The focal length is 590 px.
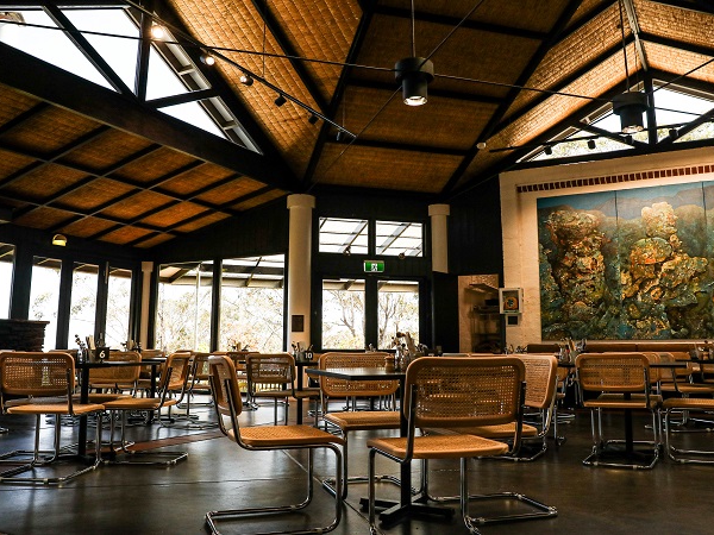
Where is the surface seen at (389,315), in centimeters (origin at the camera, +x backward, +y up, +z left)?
(-1260, -103, -70)

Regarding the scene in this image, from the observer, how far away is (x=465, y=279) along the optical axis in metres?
12.7

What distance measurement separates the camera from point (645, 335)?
1115 cm

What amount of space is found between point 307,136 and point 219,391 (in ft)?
26.9

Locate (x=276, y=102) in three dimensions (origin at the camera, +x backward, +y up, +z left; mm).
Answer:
(-9243, 2584, 1260)

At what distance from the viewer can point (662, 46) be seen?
34.1 ft

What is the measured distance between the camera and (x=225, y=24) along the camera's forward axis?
853 cm

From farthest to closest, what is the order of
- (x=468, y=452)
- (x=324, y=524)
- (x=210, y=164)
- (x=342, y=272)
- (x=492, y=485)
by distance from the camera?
(x=342, y=272) → (x=210, y=164) → (x=492, y=485) → (x=324, y=524) → (x=468, y=452)

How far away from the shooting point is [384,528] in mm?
3025

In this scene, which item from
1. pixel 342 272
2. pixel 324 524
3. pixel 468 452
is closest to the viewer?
pixel 468 452

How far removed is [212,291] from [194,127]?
178 inches

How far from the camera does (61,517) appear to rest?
3218 millimetres

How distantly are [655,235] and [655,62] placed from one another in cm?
330

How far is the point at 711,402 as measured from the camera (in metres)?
4.92

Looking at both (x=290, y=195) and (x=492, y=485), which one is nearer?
(x=492, y=485)

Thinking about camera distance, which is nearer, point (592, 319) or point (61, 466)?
point (61, 466)

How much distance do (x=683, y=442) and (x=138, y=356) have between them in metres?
5.91

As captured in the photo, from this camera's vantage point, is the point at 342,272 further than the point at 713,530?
Yes

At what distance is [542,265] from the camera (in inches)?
477

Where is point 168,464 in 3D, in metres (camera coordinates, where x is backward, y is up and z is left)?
(-4.68, -1.56, 1.50)

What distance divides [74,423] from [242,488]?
4.60 m

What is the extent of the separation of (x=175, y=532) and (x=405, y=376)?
4.69 ft

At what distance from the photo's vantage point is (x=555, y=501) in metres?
3.63
